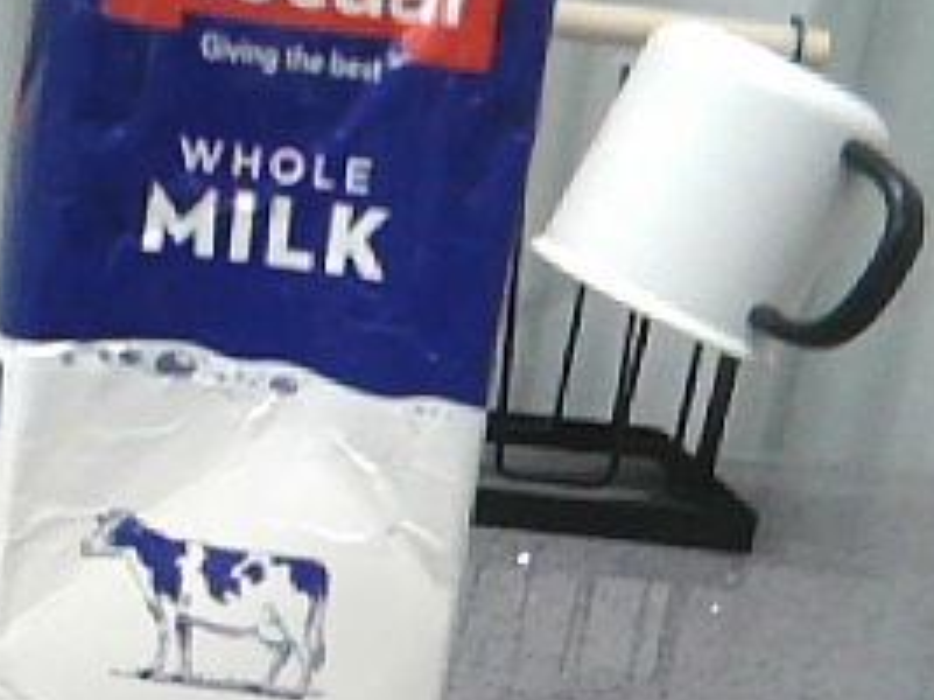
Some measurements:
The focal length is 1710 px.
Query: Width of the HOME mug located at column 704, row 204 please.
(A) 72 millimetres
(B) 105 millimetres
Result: (B) 105 millimetres
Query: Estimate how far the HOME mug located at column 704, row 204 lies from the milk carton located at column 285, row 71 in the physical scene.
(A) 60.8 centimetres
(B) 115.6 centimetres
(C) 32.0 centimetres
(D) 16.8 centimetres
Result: (C) 32.0 centimetres
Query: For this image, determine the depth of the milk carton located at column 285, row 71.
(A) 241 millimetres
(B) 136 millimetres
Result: (A) 241 millimetres
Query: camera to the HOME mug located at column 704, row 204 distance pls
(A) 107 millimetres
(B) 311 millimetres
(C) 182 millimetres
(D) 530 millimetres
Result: (D) 530 millimetres
